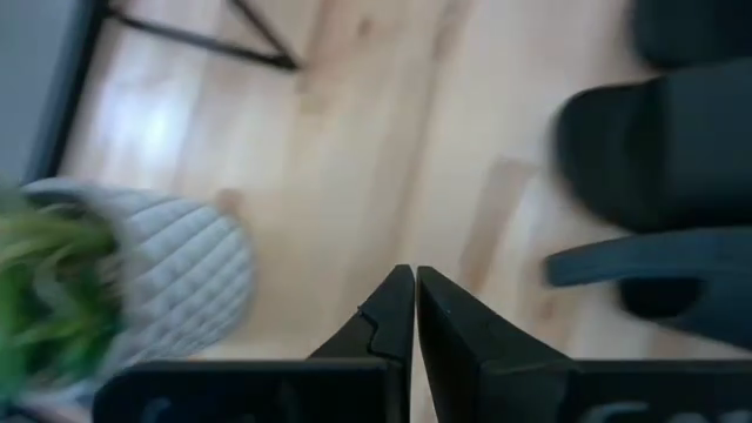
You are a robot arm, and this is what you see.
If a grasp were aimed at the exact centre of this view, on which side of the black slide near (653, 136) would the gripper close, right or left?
left
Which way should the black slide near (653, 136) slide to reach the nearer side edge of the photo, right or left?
right
